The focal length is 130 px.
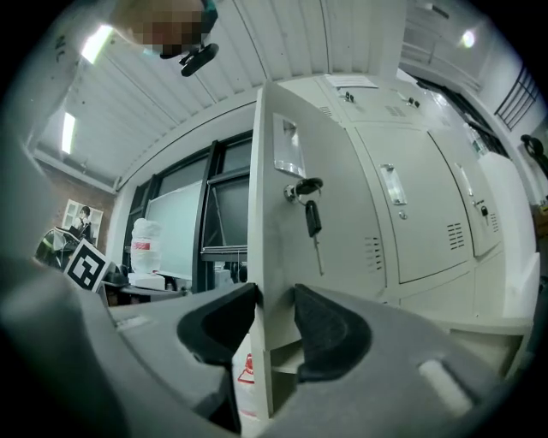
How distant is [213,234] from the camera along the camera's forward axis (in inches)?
54.17

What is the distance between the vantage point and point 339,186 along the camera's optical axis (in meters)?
0.172

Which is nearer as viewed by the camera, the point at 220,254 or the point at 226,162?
the point at 220,254

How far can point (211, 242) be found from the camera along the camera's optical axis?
1323 mm

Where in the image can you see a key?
(313, 218)

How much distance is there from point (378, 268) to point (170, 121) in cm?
268.5

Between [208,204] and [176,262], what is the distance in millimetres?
854

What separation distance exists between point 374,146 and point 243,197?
4.022 ft

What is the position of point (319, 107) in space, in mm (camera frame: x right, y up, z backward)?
(163, 398, -358)

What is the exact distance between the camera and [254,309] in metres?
0.102

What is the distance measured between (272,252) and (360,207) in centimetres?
17.5

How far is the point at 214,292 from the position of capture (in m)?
0.082

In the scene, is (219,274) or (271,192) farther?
(219,274)

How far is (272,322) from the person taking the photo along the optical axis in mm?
101

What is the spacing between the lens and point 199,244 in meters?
1.202

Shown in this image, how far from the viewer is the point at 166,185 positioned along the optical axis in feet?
6.525

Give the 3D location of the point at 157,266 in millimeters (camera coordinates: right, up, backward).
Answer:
(-1037, -418, -882)

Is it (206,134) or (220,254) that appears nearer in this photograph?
(220,254)
